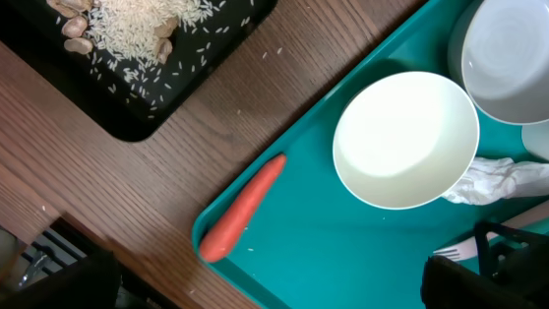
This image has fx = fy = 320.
how far is it the spot at pixel [543, 216] to the spot at pixel [486, 9]
a: 13 cm
b: 22 cm

b: 22 cm

Is the spot at pixel [486, 9] set back farther from the camera than the spot at pixel [418, 239]?
a: No
b: Yes

a: No

Which of these is closer to the viewer: the spot at pixel [469, 20] or the spot at pixel [543, 216]?
a: the spot at pixel [469, 20]
b: the spot at pixel [543, 216]

a: the spot at pixel [469, 20]

